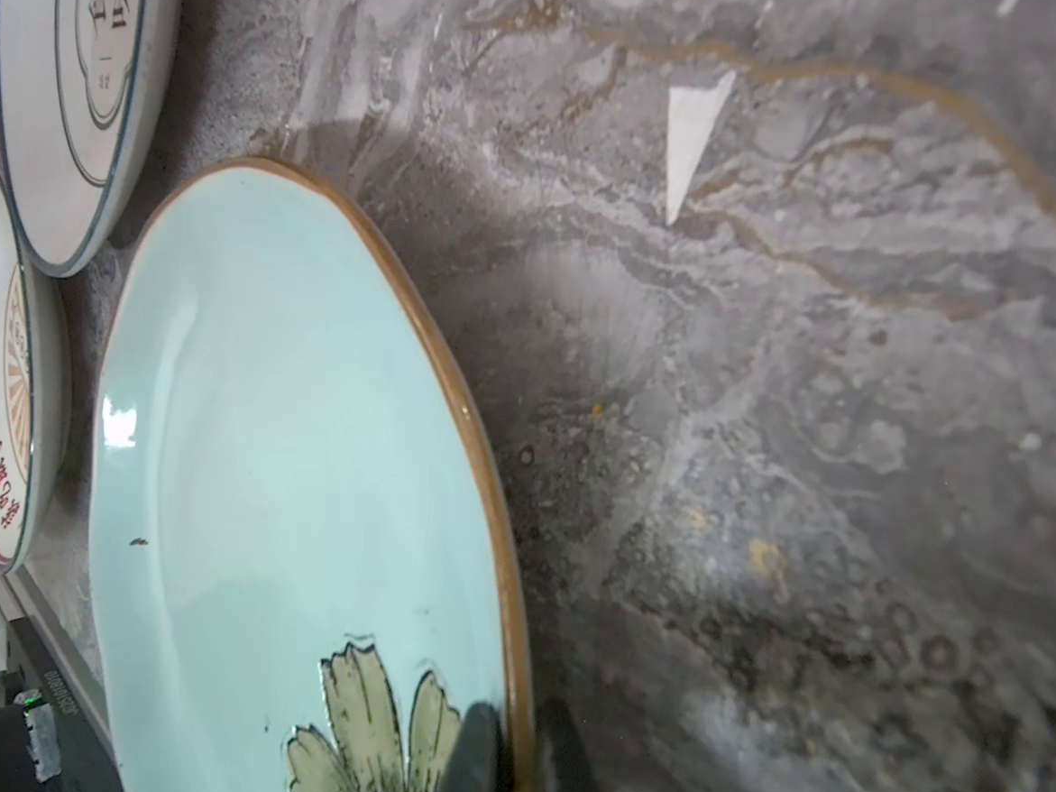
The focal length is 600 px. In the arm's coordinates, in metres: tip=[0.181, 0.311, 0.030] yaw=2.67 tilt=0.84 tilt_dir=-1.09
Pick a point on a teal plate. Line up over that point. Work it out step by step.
Teal plate: pixel (300, 547)
Going straight down, the gripper lands at: (574, 691)
Offset right in the picture ≈ -0.078 m
Offset up in the picture ≈ 0.013 m
Picture right, in the arm's axes = (cos(yaw), sin(yaw)) = (cos(2.67), sin(2.67)) = (-0.891, 0.454)
Picture up, in the arm's axes = (-sin(yaw), cos(yaw)) = (-0.454, -0.891)
Move = offset right * picture right + offset up * picture up = -0.078 * (-0.891, 0.454) + 0.013 * (-0.454, -0.891) = (0.064, -0.047) m
New position = tip + move = (0.181, 0.311) + (0.064, -0.047) = (0.245, 0.264) m
Distance to move = sqrt(0.064^2 + (-0.047)^2) = 0.079 m
Lined up before the move (within 0.02 m)? 0.079 >= 0.02, so no
